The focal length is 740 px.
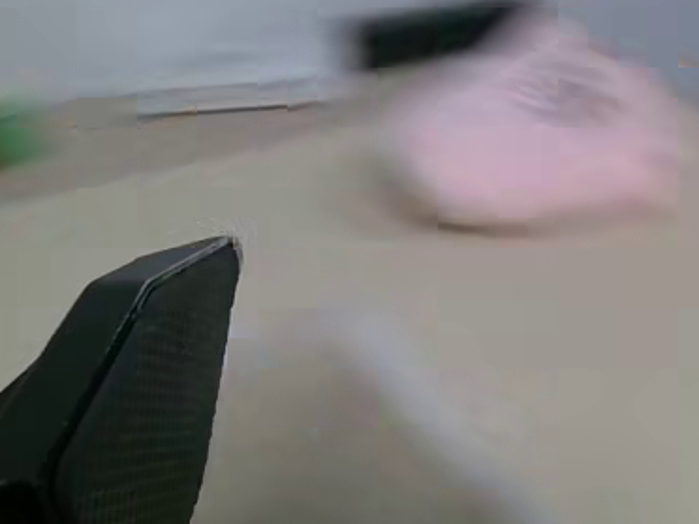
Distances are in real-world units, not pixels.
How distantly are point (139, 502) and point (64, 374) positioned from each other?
0.01 m

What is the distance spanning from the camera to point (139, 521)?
72 mm

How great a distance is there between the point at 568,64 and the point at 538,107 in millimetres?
60

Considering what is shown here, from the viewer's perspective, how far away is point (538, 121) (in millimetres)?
392

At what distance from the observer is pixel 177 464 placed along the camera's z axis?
0.08 m

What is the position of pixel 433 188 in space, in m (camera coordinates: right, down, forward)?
(0.045, -0.039, 0.390)

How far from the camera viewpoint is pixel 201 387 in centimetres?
8.9

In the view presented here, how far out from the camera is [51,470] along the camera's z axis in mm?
60

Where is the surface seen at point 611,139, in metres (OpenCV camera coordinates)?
(0.155, -0.072, 0.422)

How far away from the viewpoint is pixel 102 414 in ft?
0.22

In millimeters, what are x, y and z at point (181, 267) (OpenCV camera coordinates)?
(-18, 1, 85)

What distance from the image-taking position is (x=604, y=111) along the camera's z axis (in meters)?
0.44

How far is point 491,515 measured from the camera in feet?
0.71

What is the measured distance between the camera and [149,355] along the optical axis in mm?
75
